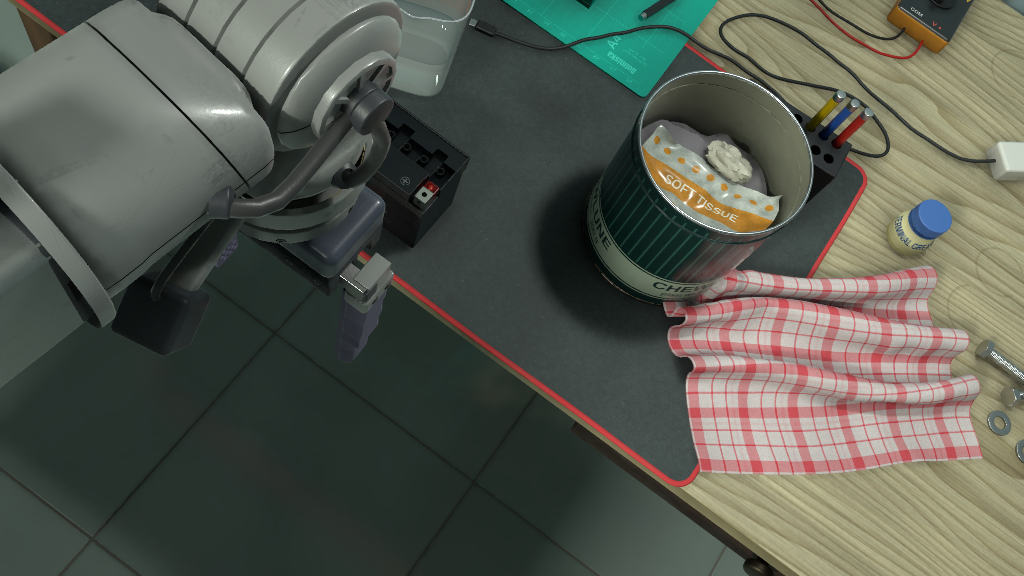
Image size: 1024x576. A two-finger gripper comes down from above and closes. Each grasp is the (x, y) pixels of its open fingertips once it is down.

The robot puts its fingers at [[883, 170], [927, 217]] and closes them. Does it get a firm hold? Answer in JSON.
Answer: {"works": false, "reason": "finger_hits_object"}

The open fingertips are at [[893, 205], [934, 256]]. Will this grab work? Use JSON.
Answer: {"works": true}

